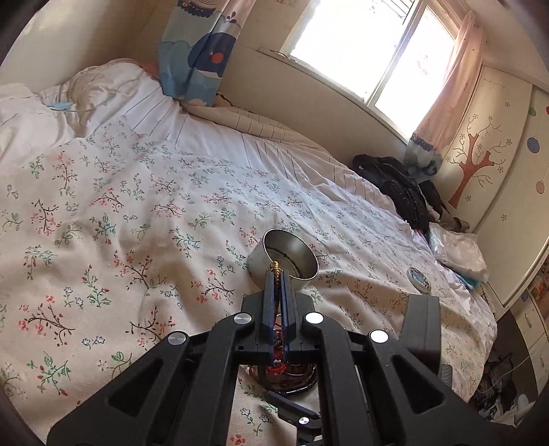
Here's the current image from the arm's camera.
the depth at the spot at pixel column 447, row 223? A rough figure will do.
1038 mm.

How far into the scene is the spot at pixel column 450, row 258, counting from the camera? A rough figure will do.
745 mm.

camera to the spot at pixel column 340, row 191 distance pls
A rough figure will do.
782 mm.

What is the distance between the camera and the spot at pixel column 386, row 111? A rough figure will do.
1207 mm.

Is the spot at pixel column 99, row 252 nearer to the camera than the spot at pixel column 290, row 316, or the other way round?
The spot at pixel column 290, row 316.

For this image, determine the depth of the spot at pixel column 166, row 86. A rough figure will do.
629 mm.

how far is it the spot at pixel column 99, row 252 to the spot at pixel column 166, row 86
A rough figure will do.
751 mm.

